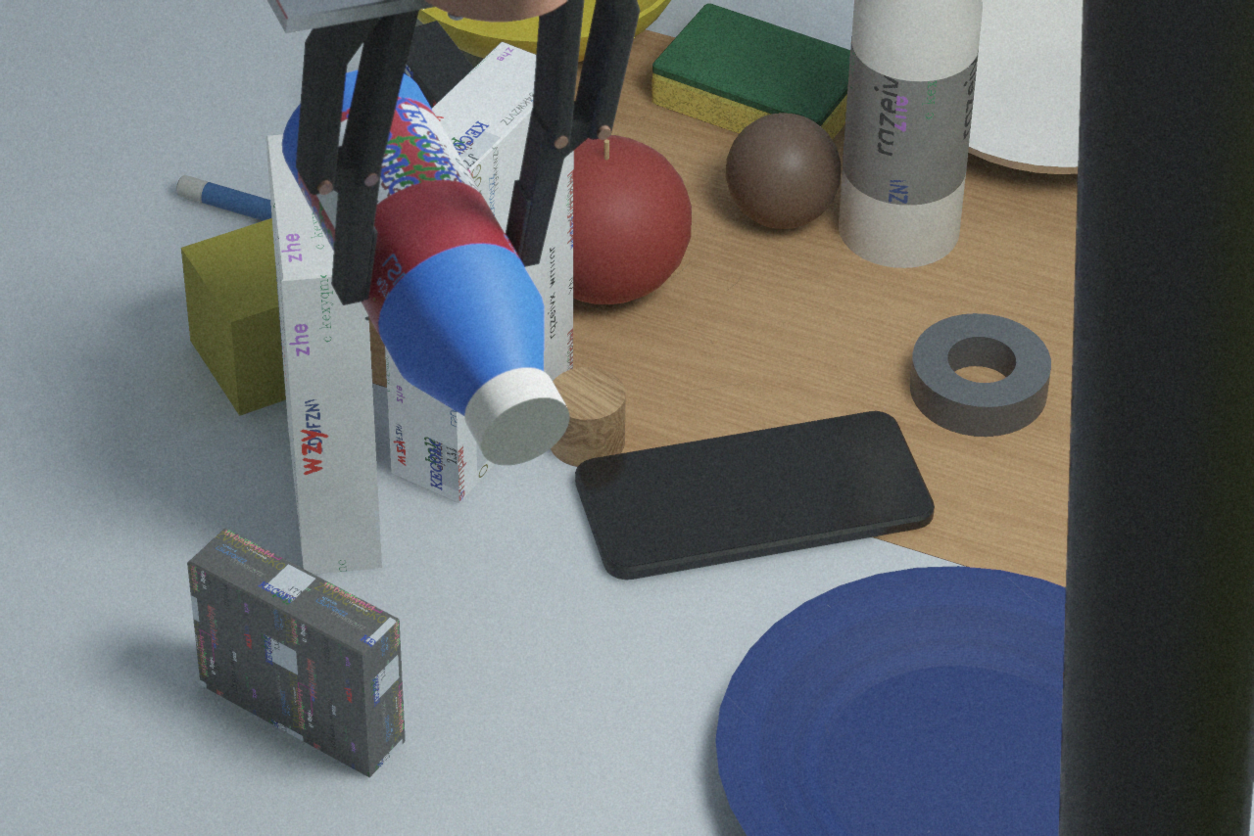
Find the depth of the sponge at [750, 72].

Estimated at 1.75 m.

Given 1.1 m, is the spot at [976, 10] nearer the camera than that? Reply YES or NO.

NO

Measure the straight-line distance from the sponge at [750, 72] to the ball at [783, 170].

It's about 0.11 m.

What's the camera's distance to the box at [298, 651]?

Around 1.42 m.

